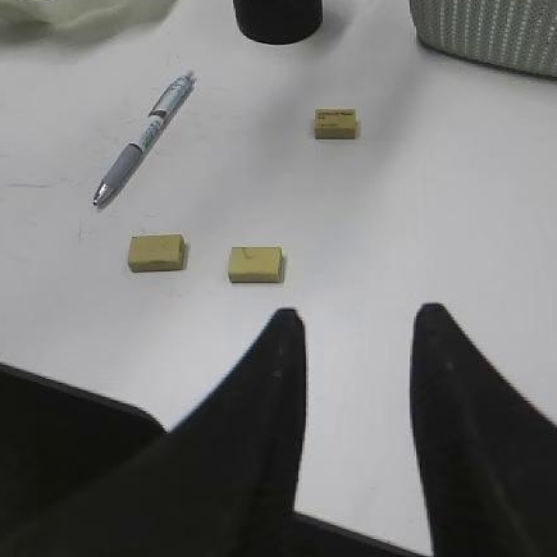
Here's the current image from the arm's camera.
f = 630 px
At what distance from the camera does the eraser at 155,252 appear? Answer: ~38.7 cm
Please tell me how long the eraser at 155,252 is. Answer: ~3.4 cm
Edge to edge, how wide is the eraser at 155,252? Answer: ~2.2 cm
